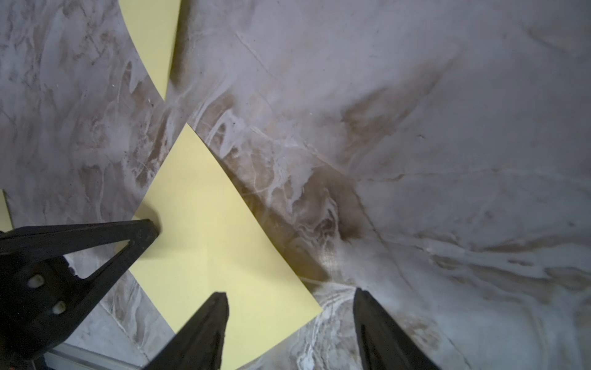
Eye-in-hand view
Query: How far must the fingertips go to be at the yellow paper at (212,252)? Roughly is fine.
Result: 9 centimetres
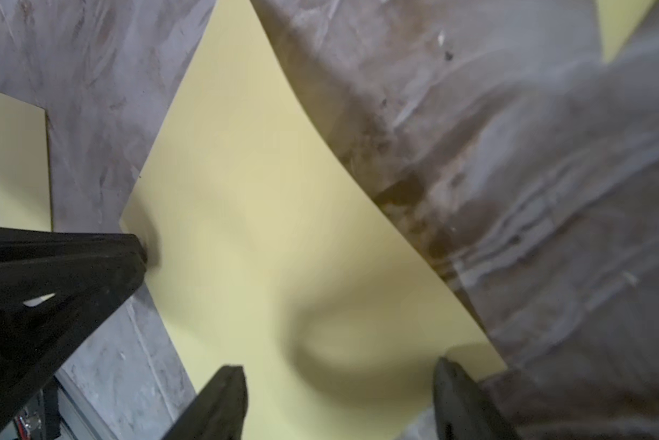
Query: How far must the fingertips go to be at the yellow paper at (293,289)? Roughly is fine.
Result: 4 centimetres
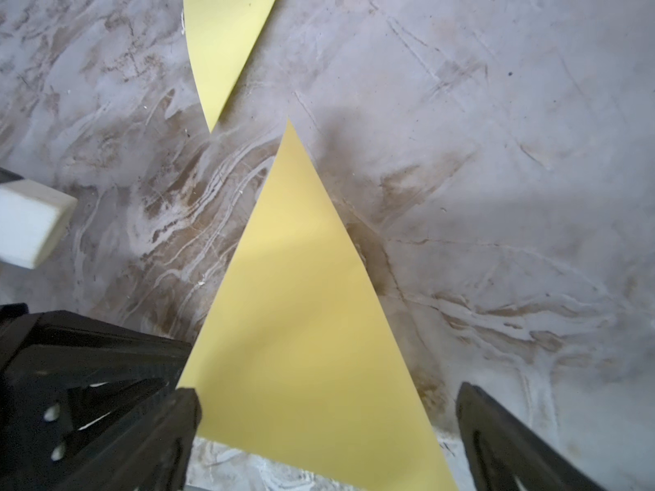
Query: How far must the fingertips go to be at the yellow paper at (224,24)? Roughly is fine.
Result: 22 centimetres
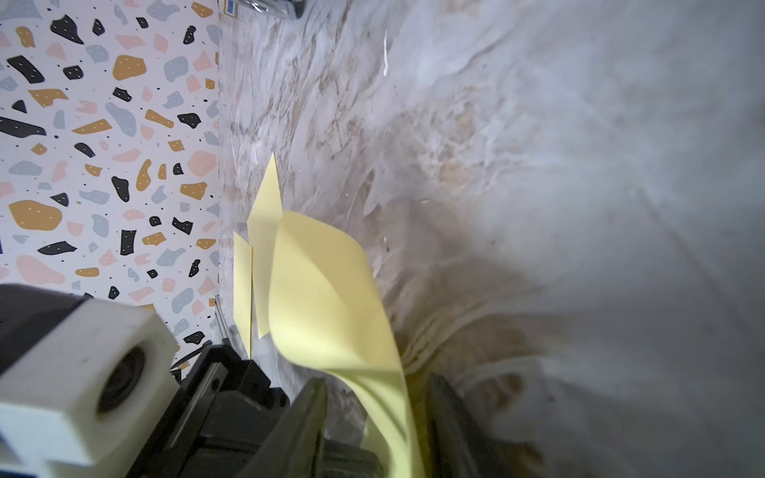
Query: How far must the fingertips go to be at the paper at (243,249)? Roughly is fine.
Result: 35 centimetres
